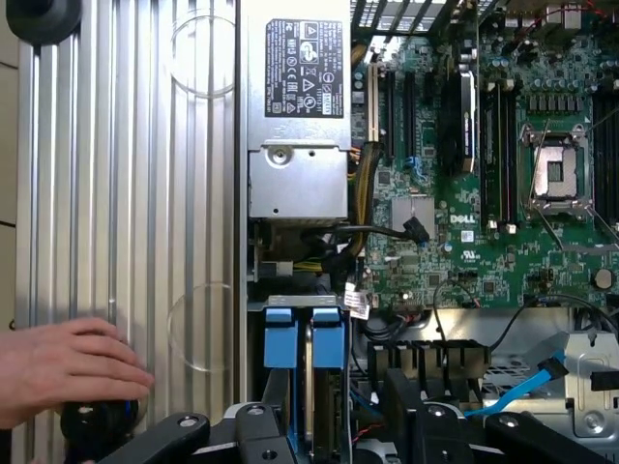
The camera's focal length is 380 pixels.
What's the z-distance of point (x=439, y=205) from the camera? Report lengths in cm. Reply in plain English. The range from the camera to point (x=439, y=205) is 39.6 centimeters.
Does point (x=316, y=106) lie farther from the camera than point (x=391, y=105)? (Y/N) N.
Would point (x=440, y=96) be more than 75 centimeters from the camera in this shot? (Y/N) N.
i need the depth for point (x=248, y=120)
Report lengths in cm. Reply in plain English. Looking through the camera, point (x=248, y=120) is about 24.0 centimeters away.
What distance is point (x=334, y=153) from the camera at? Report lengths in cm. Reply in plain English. Point (x=334, y=153) sits 24.5 centimeters from the camera.
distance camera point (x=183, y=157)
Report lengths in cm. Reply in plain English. In this image, the depth of point (x=183, y=157) is roughly 41.3 centimeters.
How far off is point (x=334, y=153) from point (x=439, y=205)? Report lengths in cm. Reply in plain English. The estimated distance from point (x=334, y=153) to point (x=439, y=205) is 19.4 centimeters.
